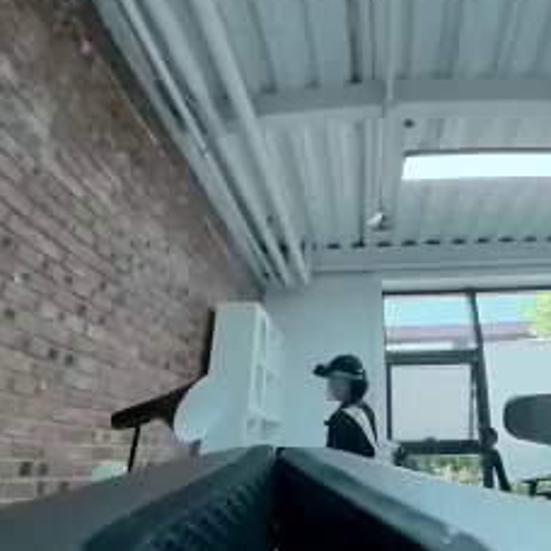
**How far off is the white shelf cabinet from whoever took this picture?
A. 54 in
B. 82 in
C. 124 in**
B

